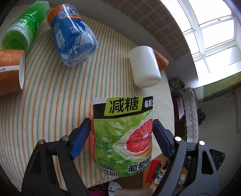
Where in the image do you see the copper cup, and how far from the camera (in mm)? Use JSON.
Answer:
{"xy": [162, 61], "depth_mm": 302}

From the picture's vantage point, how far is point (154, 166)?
553 millimetres

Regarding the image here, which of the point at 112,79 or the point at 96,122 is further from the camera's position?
the point at 112,79

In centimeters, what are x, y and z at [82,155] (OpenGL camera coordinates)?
(-6.1, -9.5, -11.6)

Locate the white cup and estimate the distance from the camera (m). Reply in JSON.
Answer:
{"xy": [144, 67], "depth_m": 0.201}

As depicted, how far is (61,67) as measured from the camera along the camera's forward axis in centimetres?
12.9

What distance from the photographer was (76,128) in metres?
0.09

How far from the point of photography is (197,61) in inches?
54.42

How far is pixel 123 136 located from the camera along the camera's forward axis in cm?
8.3

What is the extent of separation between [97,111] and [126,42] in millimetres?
273

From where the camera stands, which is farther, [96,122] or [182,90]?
[182,90]

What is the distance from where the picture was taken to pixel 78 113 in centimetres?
13.3

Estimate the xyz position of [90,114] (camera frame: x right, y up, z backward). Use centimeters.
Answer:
(-5.1, -3.2, -14.6)

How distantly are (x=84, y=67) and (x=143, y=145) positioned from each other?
0.16 meters

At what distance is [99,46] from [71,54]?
0.12 m

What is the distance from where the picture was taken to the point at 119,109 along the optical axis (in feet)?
0.28

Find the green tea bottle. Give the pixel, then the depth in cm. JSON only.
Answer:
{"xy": [122, 135], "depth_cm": 8.3}

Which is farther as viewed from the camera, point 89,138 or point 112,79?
point 112,79

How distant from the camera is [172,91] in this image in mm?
727

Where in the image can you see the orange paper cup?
(11, 72)

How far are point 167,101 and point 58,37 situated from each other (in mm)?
422
